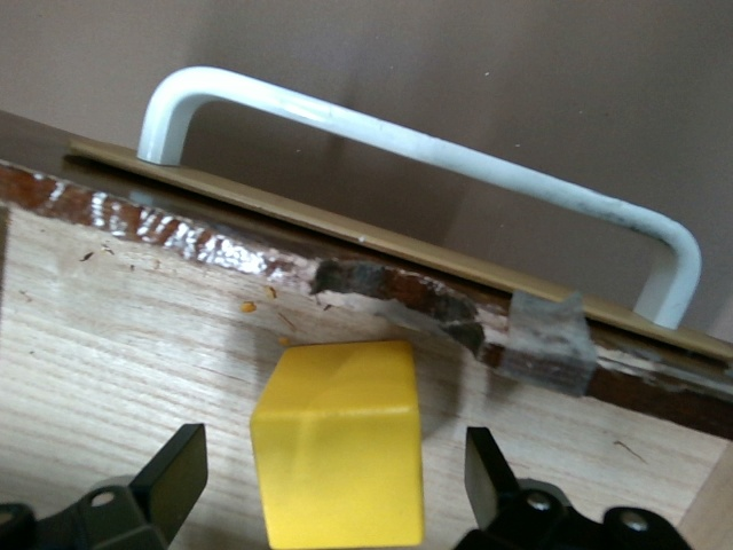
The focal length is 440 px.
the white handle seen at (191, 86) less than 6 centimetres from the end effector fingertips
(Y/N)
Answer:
N
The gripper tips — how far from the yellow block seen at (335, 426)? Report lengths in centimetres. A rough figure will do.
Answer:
Approximately 4 centimetres.
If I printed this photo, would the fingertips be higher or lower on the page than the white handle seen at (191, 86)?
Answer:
Lower.
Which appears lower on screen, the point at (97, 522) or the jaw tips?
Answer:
The point at (97, 522).
